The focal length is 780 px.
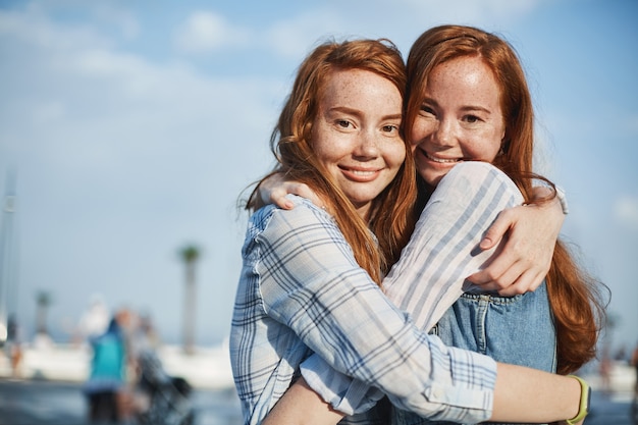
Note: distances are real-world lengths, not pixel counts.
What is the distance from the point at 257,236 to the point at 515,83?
1146mm

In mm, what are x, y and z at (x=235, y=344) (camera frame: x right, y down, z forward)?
(-276, 440, 2590)

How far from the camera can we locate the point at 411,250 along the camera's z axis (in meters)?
2.45

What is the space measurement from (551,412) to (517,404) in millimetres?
152

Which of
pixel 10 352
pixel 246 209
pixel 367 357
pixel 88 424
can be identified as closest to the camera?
pixel 367 357

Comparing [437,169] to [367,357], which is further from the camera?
[437,169]

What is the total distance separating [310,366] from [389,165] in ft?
2.96

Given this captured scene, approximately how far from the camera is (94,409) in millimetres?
12477

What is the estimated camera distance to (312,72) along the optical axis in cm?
303

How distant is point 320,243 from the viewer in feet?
7.75

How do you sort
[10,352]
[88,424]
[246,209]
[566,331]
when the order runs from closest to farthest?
[566,331] → [246,209] → [88,424] → [10,352]

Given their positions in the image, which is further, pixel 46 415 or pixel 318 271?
pixel 46 415

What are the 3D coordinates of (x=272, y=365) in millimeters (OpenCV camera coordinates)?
(-148, 490, 2500)

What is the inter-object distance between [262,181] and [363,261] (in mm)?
597

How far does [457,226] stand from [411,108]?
24.6 inches

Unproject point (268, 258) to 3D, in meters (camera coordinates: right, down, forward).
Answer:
(-0.16, 0.14, 2.43)

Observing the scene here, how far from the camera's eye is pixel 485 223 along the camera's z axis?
244 centimetres

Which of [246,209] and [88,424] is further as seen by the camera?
[88,424]

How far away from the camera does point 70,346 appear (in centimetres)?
3284

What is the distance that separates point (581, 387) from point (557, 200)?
0.65 meters

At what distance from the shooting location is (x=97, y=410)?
12477mm

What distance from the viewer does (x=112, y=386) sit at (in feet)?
39.1

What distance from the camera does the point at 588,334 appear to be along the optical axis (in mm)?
2760
